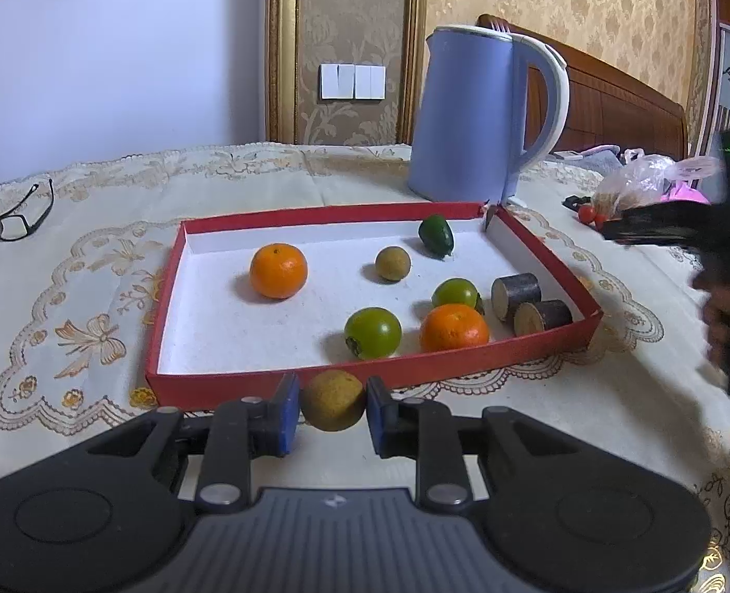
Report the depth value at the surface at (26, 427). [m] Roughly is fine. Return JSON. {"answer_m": 0.16}
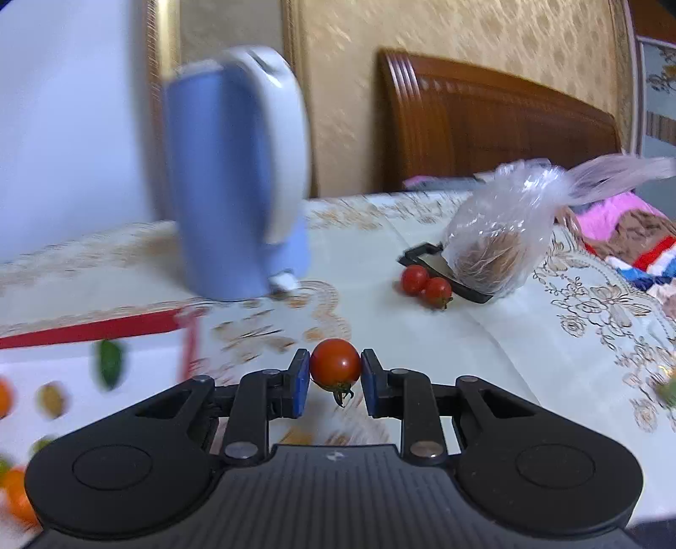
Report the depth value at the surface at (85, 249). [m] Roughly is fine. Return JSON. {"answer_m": 0.47}
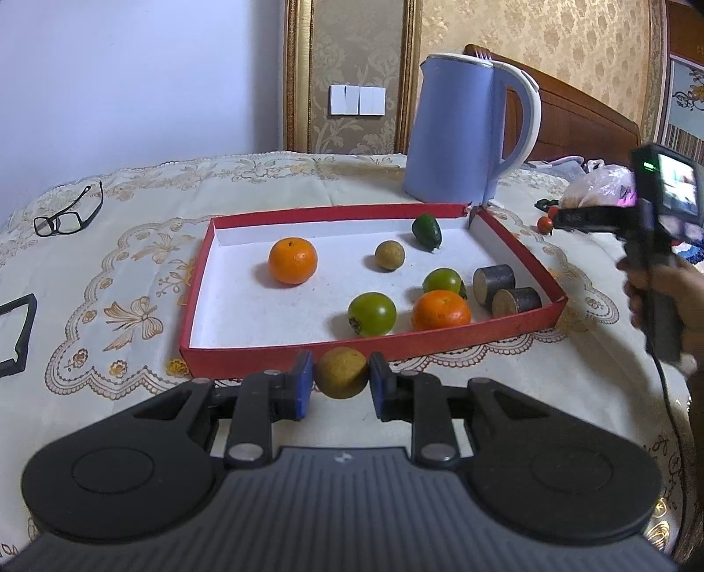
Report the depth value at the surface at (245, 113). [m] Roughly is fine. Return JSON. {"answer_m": 0.86}
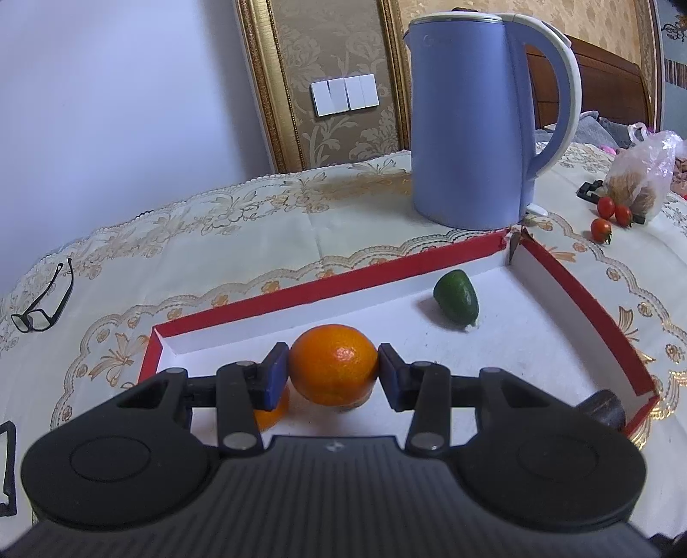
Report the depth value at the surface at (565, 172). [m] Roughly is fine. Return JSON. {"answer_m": 0.42}
